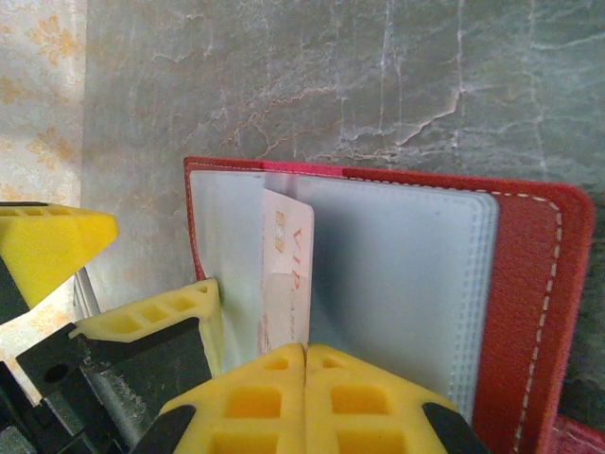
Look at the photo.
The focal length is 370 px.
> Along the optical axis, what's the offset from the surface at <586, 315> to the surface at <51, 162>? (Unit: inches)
18.3
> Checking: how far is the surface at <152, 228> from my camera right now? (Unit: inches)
10.2
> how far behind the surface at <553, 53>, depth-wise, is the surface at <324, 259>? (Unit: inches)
1.2
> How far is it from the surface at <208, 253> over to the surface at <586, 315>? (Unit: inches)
5.4
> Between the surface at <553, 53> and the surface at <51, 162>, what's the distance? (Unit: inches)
24.5
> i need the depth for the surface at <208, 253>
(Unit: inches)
6.5
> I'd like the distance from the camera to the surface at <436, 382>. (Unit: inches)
2.9
